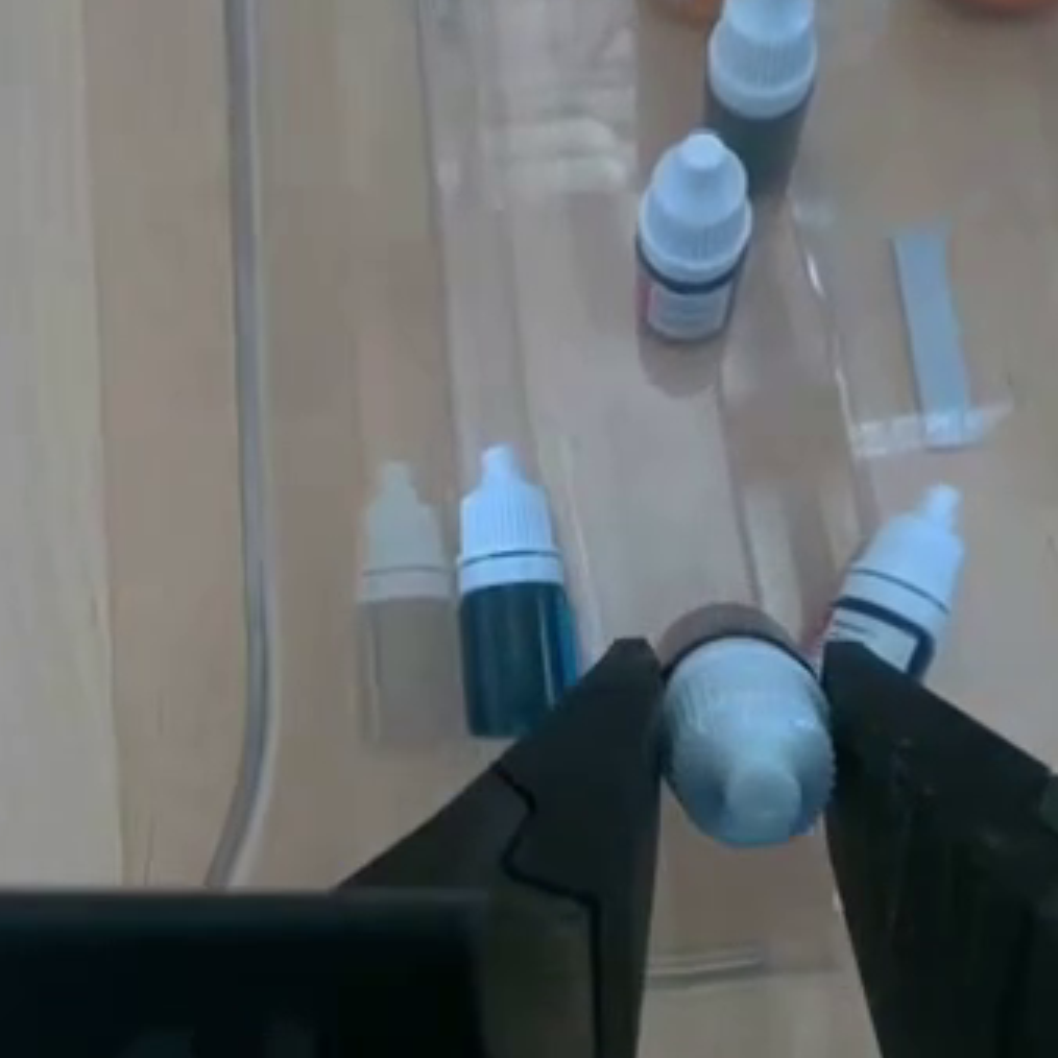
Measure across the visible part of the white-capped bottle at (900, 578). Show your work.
True span ≈ 1.6 cm
Opposite edges: (855, 562), (952, 597)
Apparent span = √((952 - 855)² + (597 - 562)²) = 103 px
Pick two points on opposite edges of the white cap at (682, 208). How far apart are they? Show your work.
True span ≈ 1.5 cm
Opposite edges: (640, 208), (749, 208)
Apparent span = 749 - 640 = 109 px
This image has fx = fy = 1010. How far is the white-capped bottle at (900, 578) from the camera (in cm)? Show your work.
Distance = focal length · true span / apparent span = 1010 · 1.6 / 103 = 15.7 cm
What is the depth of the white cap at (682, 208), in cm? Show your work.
Distance = focal length · true span / apparent span = 1010 · 1.5 / 109 = 13.9 cm
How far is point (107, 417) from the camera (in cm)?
18.2
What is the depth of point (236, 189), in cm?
18.9
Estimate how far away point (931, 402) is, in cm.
18.0
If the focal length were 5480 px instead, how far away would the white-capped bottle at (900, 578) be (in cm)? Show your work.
Distance = focal length · true span / apparent span = 5480 · 1.6 / 103 = 85.1 cm
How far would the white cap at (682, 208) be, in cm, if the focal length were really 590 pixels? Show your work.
Distance = focal length · true span / apparent span = 590 · 1.5 / 109 = 8.1 cm
